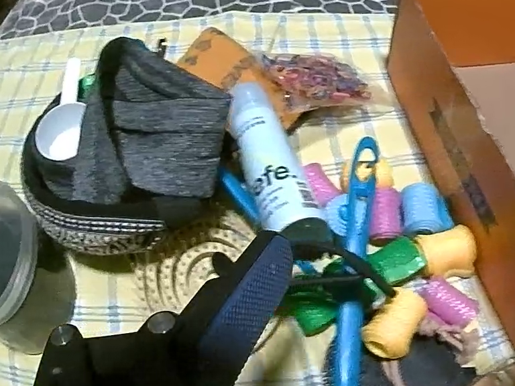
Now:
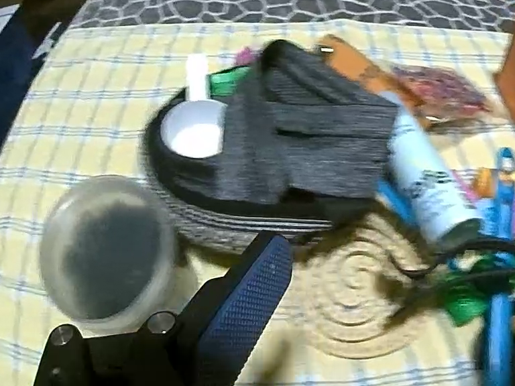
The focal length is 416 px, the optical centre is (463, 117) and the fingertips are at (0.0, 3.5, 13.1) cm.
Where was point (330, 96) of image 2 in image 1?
[167, 91]
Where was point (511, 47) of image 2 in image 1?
[395, 28]
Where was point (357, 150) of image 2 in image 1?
[184, 146]
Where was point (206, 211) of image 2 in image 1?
[58, 212]
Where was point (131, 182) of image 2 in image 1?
[5, 187]
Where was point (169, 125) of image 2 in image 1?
[43, 130]
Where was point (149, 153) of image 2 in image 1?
[25, 158]
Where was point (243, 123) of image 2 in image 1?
[94, 124]
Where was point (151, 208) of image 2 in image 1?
[20, 210]
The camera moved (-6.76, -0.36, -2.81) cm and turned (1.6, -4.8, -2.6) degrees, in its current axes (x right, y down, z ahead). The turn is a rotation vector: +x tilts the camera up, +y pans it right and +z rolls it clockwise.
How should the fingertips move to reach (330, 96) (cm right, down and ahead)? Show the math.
In image 1: (167, 91)
Lens distortion: too large to triangulate
Estimated depth ≈ 22.0 cm
Right of the camera ≈ -7.3 cm
Down from the camera ≈ -1.2 cm
From the fingertips = (right, down, depth) - fingertips = (-7.3, -1.2, 22.0) - (0.0, 3.5, 13.1) = (-7.3, -4.7, 8.9) cm
Would the fingertips close on that exact spot? no
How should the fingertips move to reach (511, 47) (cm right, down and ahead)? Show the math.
In image 1: (395, 28)
Lens distortion: small
Without the rotation = (395, 28) rotated by (-1.6, 4.8, 2.6) degrees = (434, 39)
Parallax in x = 434 - 511 = -77 px
Pixels from centre = 434 - 463 = -29 px
Depth = (focal length * move right - pixels from centre * move ahead) / parallax = (416 * (-6.76) - (-29) * (-2.81)) / (-77) = (-2812.16 - 81.49) / (-77) = -2893.65 / (-77) = 37.6 cm
Right of the camera = (x - centre x) * depth / focal length = (511 - 463) * 37.6 / 416 = 4.3 cm
Down from the camera = (y - centre y) * depth / focal length = (47 - 117) * 37.6 / 416 = -6.3 cm
From the fingertips = (right, down, depth) - fingertips = (4.3, -6.3, 37.6) - (0.0, 3.5, 13.1) = (4.3, -9.8, 24.5) cm
Would the fingertips close on that exact spot? no
